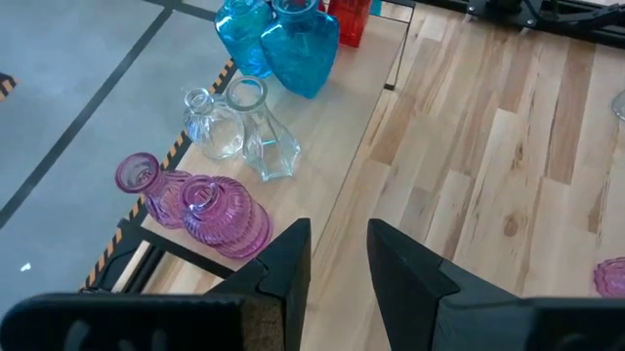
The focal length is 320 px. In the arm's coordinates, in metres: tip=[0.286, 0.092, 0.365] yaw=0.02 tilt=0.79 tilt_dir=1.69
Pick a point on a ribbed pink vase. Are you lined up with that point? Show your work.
Ribbed pink vase: pixel (227, 218)
Spot straight below the gripper: (349, 303)
Offset right in the image ≈ -0.094 m
Offset up in the image ≈ 0.049 m
Image right, in the arm's axes = (cos(yaw), sin(yaw)) = (cos(0.02), sin(0.02)) = (1.000, 0.020)
Image up, in the arm's axes = (-sin(yaw), cos(yaw)) = (-0.020, 1.000)
Move = offset right × image right + offset up × image up = -0.094 × (1.000, 0.020) + 0.049 × (-0.020, 1.000) = (-0.095, 0.047) m
Target = tip + move = (0.286, 0.092) + (-0.095, 0.047) = (0.191, 0.139) m
Length of the move = √((-0.095)² + 0.047²) = 0.106 m
Lined up (within 0.02 m)? 0.106 ≥ 0.02, so no
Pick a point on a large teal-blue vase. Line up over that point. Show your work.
Large teal-blue vase: pixel (300, 35)
Spot straight below the gripper: (349, 303)
Offset right in the image ≈ -0.038 m
Offset up in the image ≈ 0.245 m
Image right, in the arm's axes = (cos(yaw), sin(yaw)) = (cos(0.02), sin(0.02)) = (1.000, 0.020)
Image up, in the arm's axes = (-sin(yaw), cos(yaw)) = (-0.020, 1.000)
Move = offset right × image right + offset up × image up = -0.038 × (1.000, 0.020) + 0.245 × (-0.020, 1.000) = (-0.043, 0.244) m
Target = tip + move = (0.286, 0.092) + (-0.043, 0.244) = (0.243, 0.336) m
Length of the move = √((-0.043)² + 0.244²) = 0.248 m
Already lined up (within 0.02 m)? 0.248 ≥ 0.02, so no
